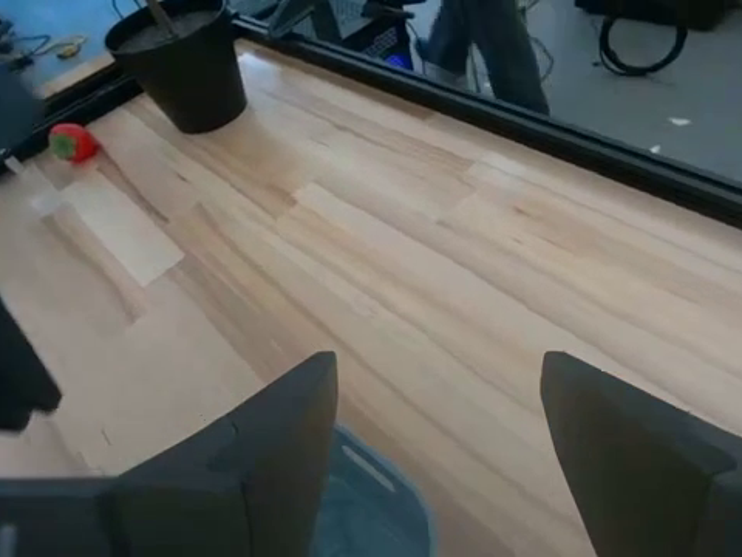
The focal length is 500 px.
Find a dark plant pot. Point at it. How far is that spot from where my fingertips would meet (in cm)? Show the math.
Where the fingertips would meet: pixel (447, 367), depth ≈ 10.9 cm
Dark plant pot: pixel (181, 67), depth ≈ 45.2 cm
Ahead = object depth - fingertip depth = 45.2 - 10.9 = 34.3 cm
Right of the fingertips ≈ -20.8 cm
Down from the fingertips ≈ -21.3 cm
Straight-line distance = sqrt(ahead^2 + right^2 + down^2) = sqrt(34.3^2 + (-20.8)^2 + (-21.3)^2) = 45.4 cm
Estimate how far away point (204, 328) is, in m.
0.351
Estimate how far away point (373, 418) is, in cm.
28.5
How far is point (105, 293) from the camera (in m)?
0.393
